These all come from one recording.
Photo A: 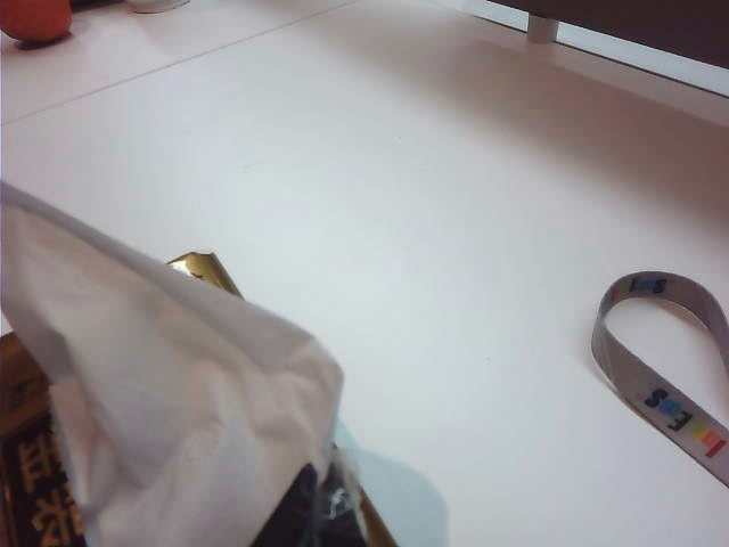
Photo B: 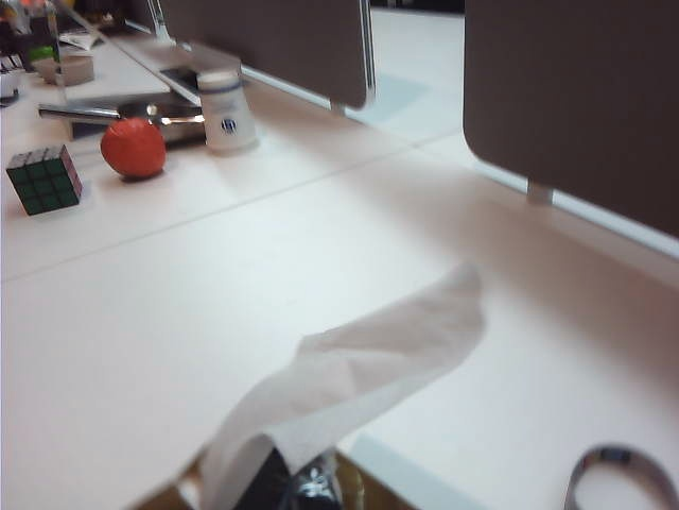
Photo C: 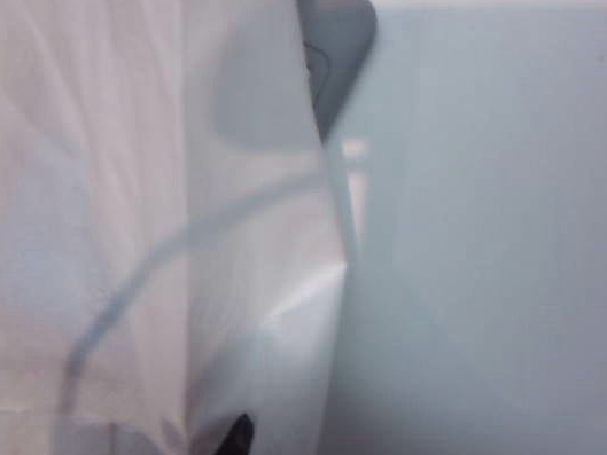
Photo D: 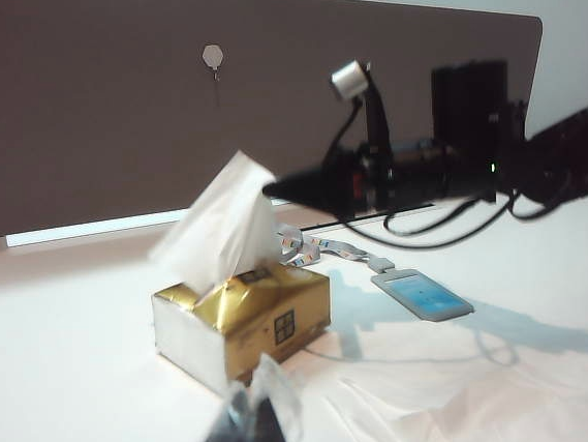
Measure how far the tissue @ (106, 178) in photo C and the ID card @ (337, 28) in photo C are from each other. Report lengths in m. 0.066
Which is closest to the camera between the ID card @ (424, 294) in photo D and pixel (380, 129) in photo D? pixel (380, 129) in photo D
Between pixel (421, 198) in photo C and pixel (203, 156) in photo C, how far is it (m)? 0.053
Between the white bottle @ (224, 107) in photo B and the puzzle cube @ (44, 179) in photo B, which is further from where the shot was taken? white bottle
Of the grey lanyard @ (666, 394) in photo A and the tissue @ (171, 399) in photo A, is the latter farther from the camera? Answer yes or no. No
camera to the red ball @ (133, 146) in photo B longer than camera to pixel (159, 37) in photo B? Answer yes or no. No
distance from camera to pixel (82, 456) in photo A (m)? 0.120
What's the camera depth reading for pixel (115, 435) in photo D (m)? 0.335
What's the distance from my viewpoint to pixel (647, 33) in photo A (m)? 0.348
